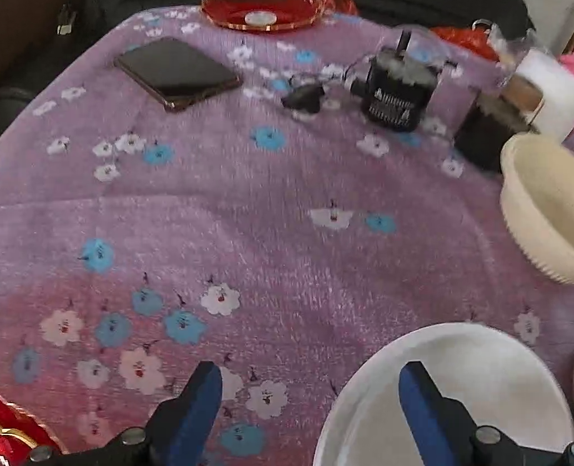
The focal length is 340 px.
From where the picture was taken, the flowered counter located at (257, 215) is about 0.214 m away.
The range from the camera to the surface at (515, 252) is 0.218 m.
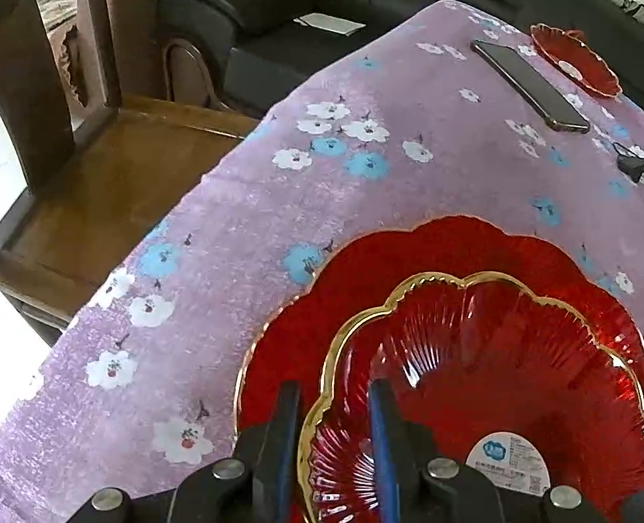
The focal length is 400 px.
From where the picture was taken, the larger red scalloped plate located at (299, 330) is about 0.124 m away.
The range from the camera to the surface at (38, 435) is 0.116 m.
